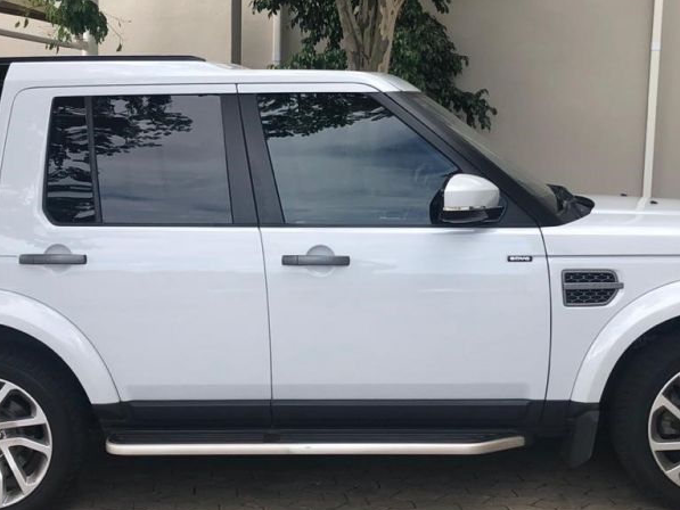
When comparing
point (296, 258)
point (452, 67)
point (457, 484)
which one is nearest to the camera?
point (296, 258)

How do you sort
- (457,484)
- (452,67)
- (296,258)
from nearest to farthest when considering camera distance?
(296,258) < (457,484) < (452,67)

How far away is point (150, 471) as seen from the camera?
16.4 feet

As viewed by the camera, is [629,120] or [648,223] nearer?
[648,223]

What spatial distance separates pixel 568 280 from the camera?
13.4 feet

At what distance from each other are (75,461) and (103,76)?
1.67 m

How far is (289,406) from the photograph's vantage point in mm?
4099

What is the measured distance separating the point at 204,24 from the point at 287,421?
6.69 m

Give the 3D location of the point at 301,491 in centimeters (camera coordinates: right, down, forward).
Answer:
(-19, 115, 471)

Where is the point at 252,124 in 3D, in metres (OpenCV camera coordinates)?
(-0.38, -0.56, 4.20)

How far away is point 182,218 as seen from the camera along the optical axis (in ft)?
13.5

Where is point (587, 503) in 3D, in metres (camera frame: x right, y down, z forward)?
(1.15, 1.16, 4.56)

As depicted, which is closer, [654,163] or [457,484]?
[457,484]

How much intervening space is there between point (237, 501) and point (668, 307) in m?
2.13

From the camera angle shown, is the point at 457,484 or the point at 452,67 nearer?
the point at 457,484

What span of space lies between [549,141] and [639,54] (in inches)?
46.9

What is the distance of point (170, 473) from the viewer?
16.3ft

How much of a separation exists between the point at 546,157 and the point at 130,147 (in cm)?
659

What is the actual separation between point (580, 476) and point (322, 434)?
1549 mm

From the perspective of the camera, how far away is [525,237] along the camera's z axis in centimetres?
408

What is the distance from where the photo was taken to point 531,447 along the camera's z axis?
17.5 ft

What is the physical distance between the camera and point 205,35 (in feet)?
32.7

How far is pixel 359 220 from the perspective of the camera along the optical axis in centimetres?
411
